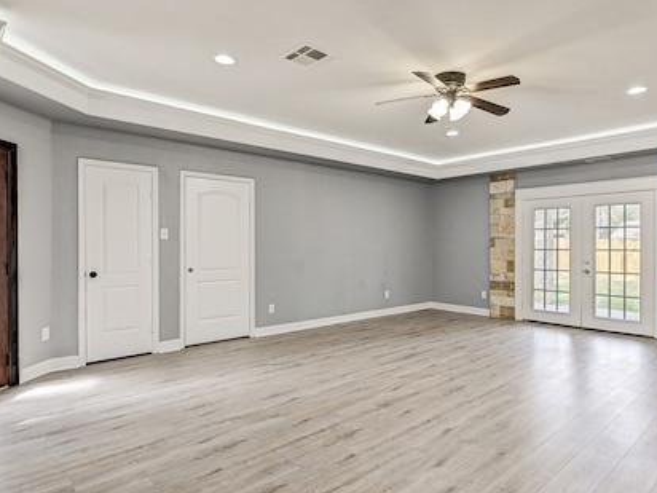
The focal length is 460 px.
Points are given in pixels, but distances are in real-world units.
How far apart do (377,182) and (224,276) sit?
3.24 metres

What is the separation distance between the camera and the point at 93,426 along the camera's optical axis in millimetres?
3449

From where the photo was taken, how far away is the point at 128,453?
118 inches

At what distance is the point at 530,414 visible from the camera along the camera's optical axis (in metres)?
3.39

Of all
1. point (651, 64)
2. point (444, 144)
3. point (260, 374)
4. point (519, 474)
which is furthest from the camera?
point (444, 144)

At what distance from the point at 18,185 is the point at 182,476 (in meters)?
3.35

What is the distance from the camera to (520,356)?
16.7 feet

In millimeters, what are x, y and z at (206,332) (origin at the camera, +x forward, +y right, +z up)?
(6055, -1520, -1097)

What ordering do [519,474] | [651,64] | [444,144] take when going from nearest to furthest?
[519,474], [651,64], [444,144]

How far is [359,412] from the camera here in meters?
3.55

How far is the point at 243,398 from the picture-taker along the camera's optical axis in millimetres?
3966

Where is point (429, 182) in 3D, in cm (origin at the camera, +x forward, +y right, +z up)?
(884, 199, 123)

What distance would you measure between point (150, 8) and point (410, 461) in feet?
10.8

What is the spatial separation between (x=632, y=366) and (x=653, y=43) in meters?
3.16

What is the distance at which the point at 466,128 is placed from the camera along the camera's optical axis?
5.87 m

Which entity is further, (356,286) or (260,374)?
(356,286)

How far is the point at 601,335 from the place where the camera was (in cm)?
611

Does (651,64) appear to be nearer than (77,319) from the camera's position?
Yes

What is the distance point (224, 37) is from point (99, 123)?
2232 mm

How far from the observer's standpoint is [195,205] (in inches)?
235

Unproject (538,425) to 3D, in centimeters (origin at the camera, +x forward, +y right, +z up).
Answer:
(318, 150, -127)

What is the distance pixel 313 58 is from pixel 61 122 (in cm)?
290
